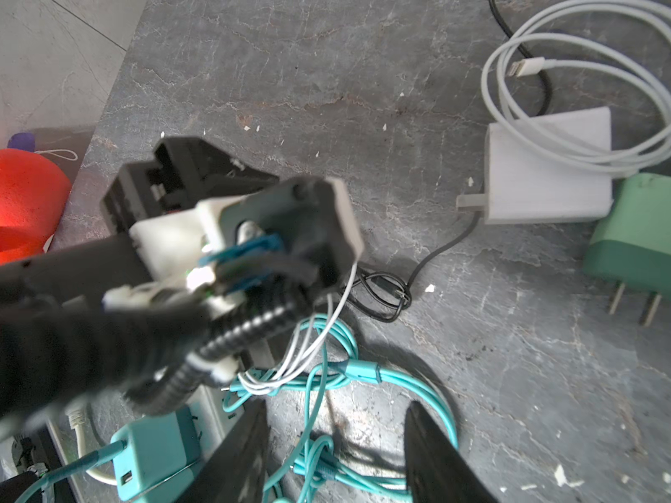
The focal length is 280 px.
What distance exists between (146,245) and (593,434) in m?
0.23

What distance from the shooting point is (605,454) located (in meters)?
0.14

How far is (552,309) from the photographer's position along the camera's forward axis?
0.510 feet

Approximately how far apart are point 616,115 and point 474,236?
0.09m

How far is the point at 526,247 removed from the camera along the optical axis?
16.3cm

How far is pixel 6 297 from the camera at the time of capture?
0.09 metres

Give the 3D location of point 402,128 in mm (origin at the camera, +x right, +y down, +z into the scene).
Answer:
(48, -83, 202)

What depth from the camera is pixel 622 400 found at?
0.14m

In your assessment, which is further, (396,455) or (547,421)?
(396,455)

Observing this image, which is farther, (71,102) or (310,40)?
(71,102)

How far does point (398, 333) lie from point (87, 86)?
1.860ft

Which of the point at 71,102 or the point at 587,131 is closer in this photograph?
the point at 587,131

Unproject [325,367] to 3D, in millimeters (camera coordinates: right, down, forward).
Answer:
(-7, 74, 192)

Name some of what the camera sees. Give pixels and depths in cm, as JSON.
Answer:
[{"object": "green charger", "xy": [666, 239], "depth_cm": 11.9}]

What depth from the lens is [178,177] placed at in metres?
0.13

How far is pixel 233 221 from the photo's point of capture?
88mm

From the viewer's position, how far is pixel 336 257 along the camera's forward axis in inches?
3.25

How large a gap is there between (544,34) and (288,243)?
0.19 meters
